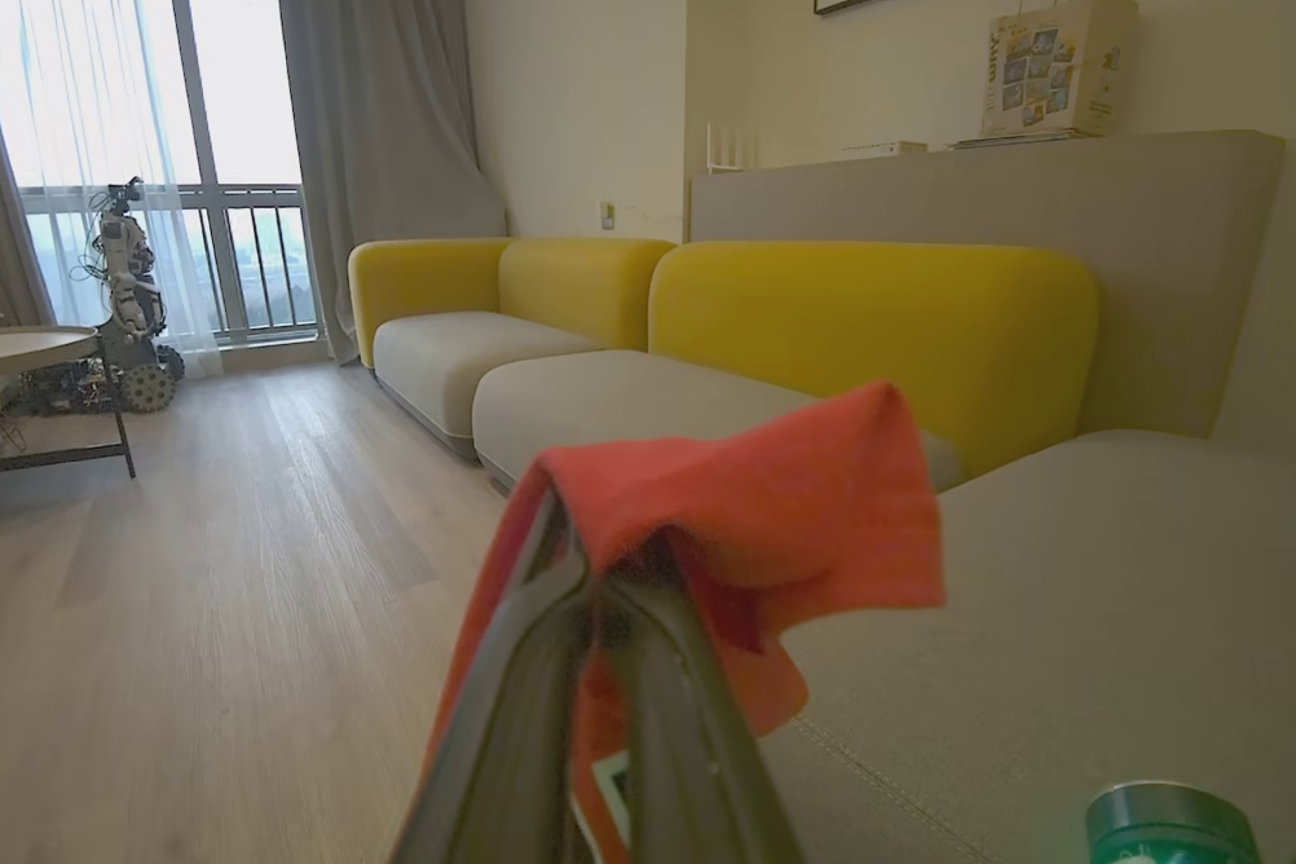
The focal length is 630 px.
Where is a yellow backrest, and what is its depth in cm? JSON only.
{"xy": [964, 321], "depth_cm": 116.8}
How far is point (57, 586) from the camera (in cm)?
137.0
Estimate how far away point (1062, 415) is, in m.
1.197
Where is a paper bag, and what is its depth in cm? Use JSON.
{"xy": [1062, 49], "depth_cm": 133.6}
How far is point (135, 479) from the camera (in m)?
1.973
